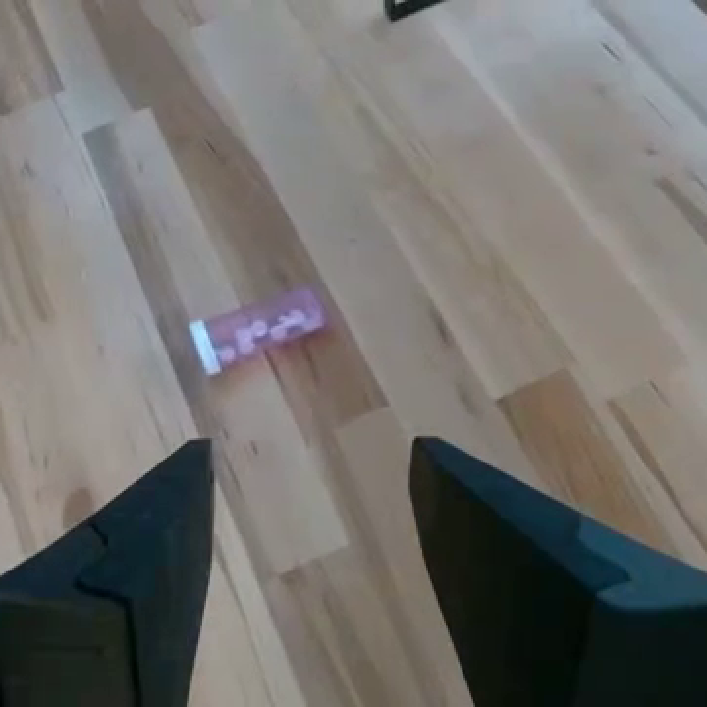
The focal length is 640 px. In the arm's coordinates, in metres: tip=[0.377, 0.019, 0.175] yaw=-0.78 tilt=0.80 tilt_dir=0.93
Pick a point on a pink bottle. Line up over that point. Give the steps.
Pink bottle: pixel (234, 334)
Where the gripper would land: (348, 572)
Offset right in the picture ≈ -0.050 m
Offset up in the picture ≈ 0.111 m
Picture right, in the arm's axes = (cos(yaw), sin(yaw)) = (cos(-0.78), sin(-0.78)) = (0.711, -0.703)
Picture up, in the arm's axes = (-sin(yaw), cos(yaw)) = (0.703, 0.711)
Move = offset right · picture right + offset up · picture up = -0.050 · (0.711, -0.703) + 0.111 · (0.703, 0.711) = (0.042, 0.114) m
Target = tip + move = (0.377, 0.019) + (0.042, 0.114) = (0.419, 0.133) m
Length of the move = √(0.042² + 0.114²) = 0.121 m
Lined up before moving (within 0.02 m)? 0.121 ≥ 0.02, so no
